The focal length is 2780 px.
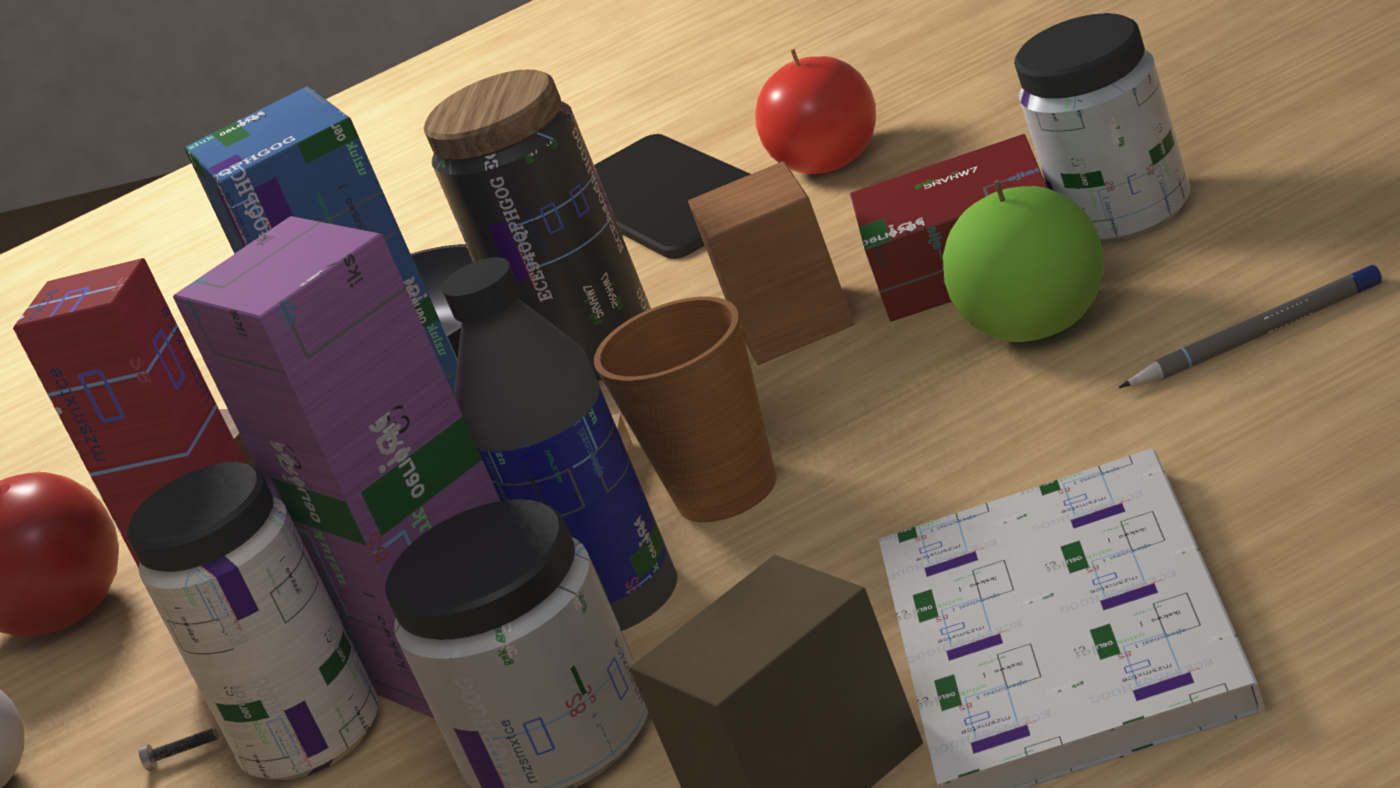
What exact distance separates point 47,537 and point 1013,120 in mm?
559

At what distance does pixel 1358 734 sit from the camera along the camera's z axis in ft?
3.208

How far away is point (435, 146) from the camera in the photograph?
1.362 meters

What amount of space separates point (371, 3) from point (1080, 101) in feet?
9.194

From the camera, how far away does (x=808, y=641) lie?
1012 mm

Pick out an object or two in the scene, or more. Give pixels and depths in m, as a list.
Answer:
- block (779, 687): 1.008 m
- bottle (554, 435): 1.156 m

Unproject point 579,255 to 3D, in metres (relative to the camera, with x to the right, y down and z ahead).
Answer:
(-0.060, -0.069, 1.378)

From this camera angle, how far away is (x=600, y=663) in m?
1.098

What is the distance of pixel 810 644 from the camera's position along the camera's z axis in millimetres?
1013

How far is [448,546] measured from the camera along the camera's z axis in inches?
43.73

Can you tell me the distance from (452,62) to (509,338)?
30.74 inches

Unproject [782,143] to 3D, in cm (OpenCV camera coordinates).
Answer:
(4.5, -13.6, 150.8)

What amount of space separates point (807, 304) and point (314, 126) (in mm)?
254

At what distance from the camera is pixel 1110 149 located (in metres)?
1.319

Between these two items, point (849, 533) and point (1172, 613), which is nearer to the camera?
point (1172, 613)

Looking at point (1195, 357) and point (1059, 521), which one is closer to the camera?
point (1059, 521)

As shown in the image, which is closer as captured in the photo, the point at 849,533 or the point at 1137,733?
the point at 1137,733

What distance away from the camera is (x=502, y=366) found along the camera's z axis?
1.148 m
